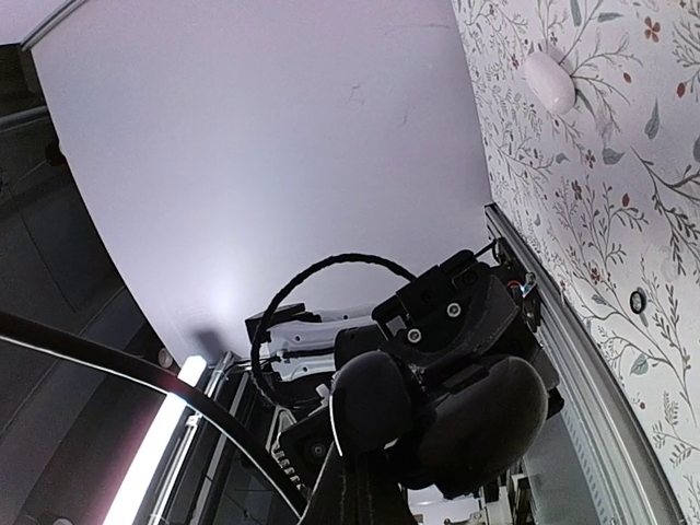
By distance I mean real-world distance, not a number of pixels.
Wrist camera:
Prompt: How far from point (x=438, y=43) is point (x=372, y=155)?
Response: 25.5cm.

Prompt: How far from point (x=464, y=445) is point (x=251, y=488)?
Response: 404.9cm.

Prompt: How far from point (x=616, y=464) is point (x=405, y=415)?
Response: 33.3cm.

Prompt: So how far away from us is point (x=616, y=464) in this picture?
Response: 25.2cm.

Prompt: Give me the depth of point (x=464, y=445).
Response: 6.7cm.

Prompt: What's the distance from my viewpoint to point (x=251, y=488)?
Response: 323.3cm.

